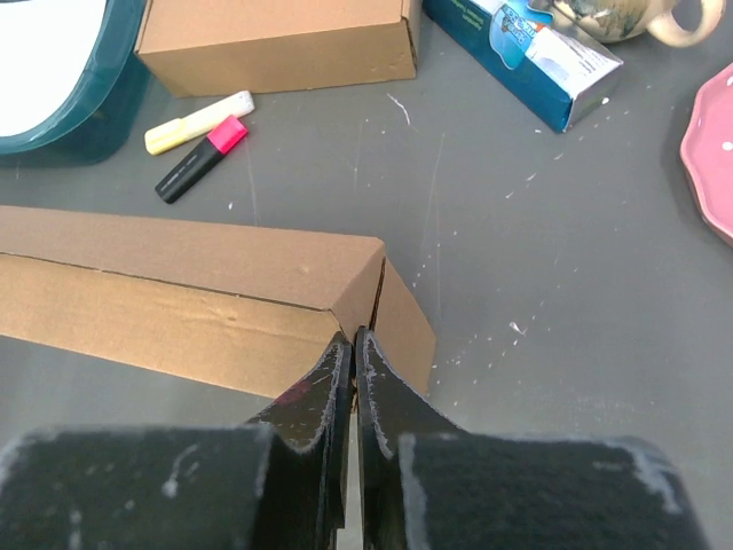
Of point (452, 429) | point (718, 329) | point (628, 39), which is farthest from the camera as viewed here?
point (628, 39)

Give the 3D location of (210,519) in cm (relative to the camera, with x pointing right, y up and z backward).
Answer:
(-1.0, -1.6, -3.0)

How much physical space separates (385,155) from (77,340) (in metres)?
0.275

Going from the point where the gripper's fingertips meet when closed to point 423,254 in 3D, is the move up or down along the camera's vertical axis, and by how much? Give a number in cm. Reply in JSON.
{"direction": "up", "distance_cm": 3.9}

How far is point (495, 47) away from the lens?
14.57 inches

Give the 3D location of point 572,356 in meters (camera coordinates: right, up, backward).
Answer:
(0.143, -0.054, -0.311)

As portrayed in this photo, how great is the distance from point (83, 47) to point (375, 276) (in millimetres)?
468

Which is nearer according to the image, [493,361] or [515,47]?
[493,361]

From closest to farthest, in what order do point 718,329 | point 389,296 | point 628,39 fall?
point 389,296, point 718,329, point 628,39

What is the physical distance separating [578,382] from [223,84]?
41.2 cm

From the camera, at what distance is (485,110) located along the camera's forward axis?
382 millimetres

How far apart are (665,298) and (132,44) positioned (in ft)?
1.657

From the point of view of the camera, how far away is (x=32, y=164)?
48.5 cm

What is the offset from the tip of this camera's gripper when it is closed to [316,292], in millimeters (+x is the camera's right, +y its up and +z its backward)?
(-14, 15, -8)

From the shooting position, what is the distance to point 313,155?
0.412 metres

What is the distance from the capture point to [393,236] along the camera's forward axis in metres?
0.369

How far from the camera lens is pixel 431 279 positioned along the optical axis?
1.154 ft

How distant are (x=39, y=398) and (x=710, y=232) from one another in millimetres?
571

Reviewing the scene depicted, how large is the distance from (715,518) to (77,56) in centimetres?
65.8

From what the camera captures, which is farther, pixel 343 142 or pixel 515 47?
pixel 343 142

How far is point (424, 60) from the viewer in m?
0.412

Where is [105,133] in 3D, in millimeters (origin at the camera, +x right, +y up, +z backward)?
(-265, 148, -452)

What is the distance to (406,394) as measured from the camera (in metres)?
0.093

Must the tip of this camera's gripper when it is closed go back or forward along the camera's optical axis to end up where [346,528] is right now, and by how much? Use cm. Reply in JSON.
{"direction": "back", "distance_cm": 6.9}

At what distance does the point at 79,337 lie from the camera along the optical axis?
0.210 metres

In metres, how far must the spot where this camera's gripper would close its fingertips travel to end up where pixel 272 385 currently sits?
0.049

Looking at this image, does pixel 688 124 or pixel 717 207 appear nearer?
pixel 717 207
